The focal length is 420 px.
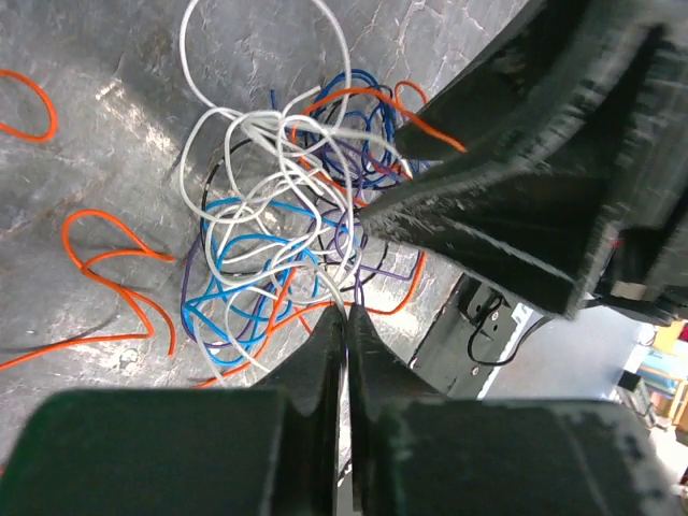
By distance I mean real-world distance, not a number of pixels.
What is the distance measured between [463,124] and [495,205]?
5.5cm

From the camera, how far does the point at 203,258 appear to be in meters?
0.20

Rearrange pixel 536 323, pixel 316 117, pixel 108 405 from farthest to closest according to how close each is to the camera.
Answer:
pixel 536 323
pixel 316 117
pixel 108 405

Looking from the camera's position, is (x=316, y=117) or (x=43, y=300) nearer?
(x=43, y=300)

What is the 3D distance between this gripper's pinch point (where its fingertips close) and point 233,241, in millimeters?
85

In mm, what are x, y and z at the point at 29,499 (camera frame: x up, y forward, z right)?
(-17, 29, -22)

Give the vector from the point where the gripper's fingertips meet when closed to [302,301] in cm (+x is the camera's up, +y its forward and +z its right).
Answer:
(-0.5, 9.1, -2.5)

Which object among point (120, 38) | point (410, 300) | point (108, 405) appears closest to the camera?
point (108, 405)

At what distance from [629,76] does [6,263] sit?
0.20 m

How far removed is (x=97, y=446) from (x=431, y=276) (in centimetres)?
29.1

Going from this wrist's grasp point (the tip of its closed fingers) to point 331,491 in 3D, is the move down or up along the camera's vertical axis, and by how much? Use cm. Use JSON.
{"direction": "down", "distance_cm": 1.8}

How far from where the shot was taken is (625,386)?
667mm

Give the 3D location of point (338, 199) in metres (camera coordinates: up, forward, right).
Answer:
(0.031, 0.223, -0.007)

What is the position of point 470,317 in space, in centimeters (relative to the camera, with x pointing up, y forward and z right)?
(-4.8, 34.5, 9.8)

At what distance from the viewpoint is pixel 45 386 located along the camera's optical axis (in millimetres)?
173

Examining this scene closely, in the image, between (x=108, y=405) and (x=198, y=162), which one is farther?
(x=198, y=162)

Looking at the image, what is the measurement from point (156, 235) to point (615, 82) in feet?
0.57

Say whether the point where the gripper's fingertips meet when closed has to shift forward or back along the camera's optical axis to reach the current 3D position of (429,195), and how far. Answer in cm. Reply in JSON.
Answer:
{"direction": "back", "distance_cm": 2.3}

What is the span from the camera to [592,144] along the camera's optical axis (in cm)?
8.9

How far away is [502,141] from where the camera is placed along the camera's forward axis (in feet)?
0.33

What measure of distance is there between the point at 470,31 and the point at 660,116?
229 millimetres

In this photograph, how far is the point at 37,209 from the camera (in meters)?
0.16

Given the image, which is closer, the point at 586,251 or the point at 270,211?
the point at 586,251

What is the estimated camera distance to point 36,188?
0.15m

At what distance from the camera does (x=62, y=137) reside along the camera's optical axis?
6.08 inches

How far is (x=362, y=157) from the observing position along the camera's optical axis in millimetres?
231

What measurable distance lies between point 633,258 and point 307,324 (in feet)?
0.57
